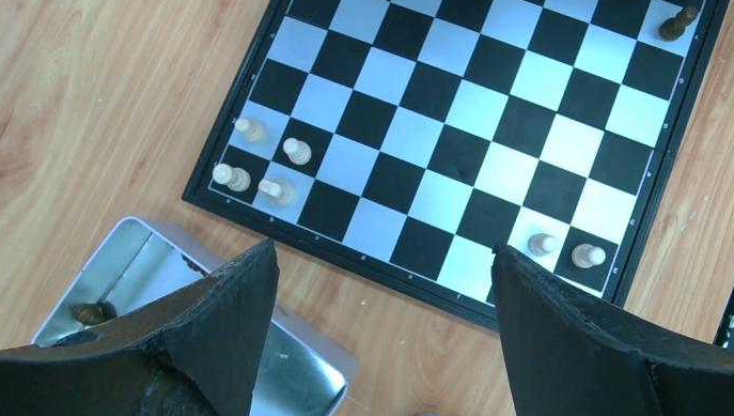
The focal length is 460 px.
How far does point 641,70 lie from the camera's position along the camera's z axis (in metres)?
0.317

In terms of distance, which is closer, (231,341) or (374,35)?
(231,341)

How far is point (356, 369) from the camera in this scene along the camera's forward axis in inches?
12.77

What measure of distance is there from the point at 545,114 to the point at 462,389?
0.670 feet

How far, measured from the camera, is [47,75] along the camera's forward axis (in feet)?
1.276

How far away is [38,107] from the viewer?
0.387 m

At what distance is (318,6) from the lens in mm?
348

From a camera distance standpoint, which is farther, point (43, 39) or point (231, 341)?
point (43, 39)

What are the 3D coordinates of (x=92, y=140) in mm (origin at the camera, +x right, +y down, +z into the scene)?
(-221, -54, 379)

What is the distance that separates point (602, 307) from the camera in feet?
0.309

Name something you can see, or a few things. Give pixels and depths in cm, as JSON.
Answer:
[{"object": "metal tray", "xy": [130, 270], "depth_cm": 36.1}]

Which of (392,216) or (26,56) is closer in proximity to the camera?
(392,216)

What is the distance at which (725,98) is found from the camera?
1.076 ft

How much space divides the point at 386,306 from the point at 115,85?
0.923 feet

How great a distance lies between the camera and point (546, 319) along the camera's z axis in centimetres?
9.8

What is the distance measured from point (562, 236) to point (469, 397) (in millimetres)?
131

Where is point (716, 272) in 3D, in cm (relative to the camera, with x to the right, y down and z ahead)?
(25.0, 4.6, 31.7)

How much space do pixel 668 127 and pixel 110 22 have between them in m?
0.442
